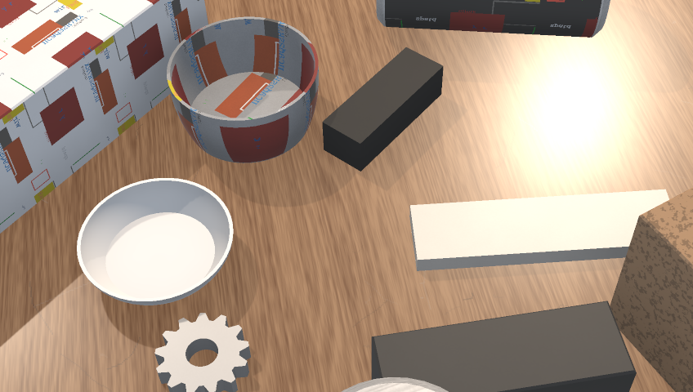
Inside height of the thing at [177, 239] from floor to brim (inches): 0.5
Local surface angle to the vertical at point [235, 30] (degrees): 2
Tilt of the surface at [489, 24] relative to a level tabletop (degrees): 67
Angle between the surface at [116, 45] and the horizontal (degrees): 90
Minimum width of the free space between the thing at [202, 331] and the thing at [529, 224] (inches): 3.3
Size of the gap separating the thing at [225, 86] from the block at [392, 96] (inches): 0.4
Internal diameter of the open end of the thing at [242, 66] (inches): 2.8
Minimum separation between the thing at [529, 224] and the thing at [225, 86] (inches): 2.8
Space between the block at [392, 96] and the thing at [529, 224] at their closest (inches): 1.5
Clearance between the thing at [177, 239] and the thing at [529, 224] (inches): 3.3
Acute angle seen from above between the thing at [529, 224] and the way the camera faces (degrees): 88
